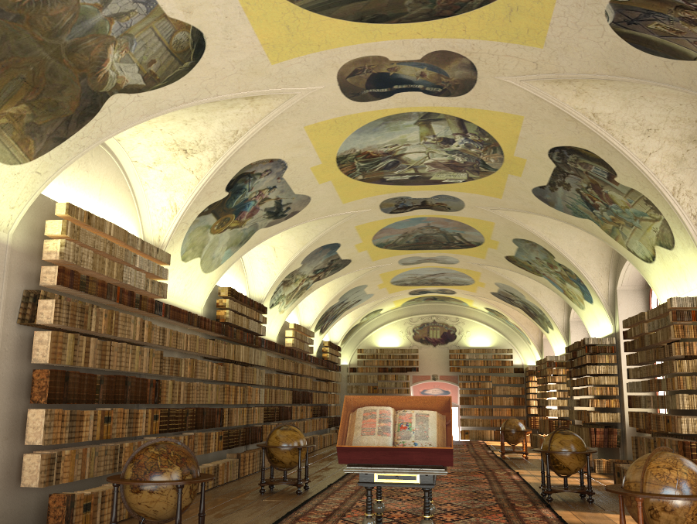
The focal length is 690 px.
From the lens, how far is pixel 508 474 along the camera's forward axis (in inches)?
724

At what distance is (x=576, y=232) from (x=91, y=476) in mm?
14316

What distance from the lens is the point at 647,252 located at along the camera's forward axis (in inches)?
599

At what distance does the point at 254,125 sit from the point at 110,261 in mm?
3645

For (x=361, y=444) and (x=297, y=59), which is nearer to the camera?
(x=361, y=444)

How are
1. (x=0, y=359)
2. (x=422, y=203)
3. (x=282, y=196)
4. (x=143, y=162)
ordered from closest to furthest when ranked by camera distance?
1. (x=0, y=359)
2. (x=143, y=162)
3. (x=282, y=196)
4. (x=422, y=203)

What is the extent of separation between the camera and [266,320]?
912 inches

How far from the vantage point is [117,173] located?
13.2 m

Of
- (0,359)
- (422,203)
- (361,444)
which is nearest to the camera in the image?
(361,444)

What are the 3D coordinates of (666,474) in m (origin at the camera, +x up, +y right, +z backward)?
(-2.25, 3.36, -7.23)

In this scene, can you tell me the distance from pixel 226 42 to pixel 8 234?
4142mm

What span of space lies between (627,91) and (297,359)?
18.1 metres

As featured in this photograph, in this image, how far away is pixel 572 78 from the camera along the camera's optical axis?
1102 centimetres

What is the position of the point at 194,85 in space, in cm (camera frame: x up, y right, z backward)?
(276, -241, -1075)

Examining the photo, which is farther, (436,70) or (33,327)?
(436,70)

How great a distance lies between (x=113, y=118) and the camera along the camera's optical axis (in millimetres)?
10283

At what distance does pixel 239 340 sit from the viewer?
736 inches

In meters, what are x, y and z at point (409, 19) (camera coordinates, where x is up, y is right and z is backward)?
(3.60, 0.90, -10.25)

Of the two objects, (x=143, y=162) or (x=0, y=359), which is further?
(x=143, y=162)

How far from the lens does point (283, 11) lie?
9766mm

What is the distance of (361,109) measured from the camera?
13.2m

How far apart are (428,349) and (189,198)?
26.3 meters

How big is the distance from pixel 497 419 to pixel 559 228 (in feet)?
63.0
